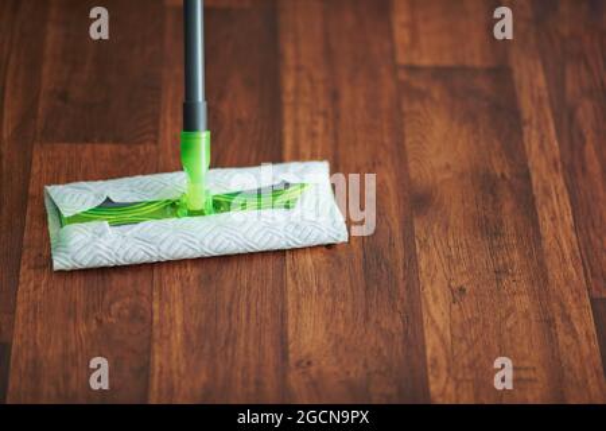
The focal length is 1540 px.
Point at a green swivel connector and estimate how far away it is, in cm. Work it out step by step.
Pixel: (197, 170)
Opposite edges: (194, 132), (199, 213)
Apparent size = sqrt((199 - 194)**2 + (213 - 132)**2) = 81 px
True size ~ 7.0 cm
Distance = focal length * true size / apparent size = 1540 * 7.0 / 81 = 133.1 cm
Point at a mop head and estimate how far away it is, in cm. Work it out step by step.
Pixel: (190, 235)
Opposite edges: (50, 229), (335, 205)
Apparent size = sqrt((335 - 50)**2 + (229 - 205)**2) = 286 px
True size ~ 25.4 cm
Distance = focal length * true size / apparent size = 1540 * 25.4 / 286 = 136.8 cm
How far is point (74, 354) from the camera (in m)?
1.29
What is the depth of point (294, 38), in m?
1.60
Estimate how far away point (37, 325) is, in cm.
130.6
